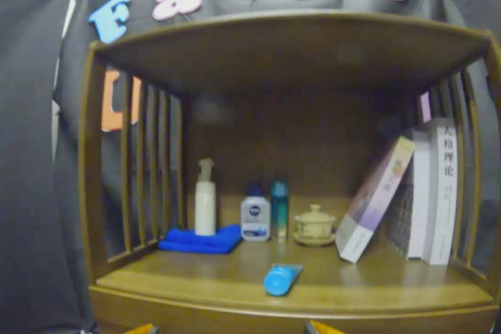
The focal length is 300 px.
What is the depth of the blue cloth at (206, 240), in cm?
59.3
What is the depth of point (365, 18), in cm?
25.8
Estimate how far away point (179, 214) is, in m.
0.674
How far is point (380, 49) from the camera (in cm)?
33.9
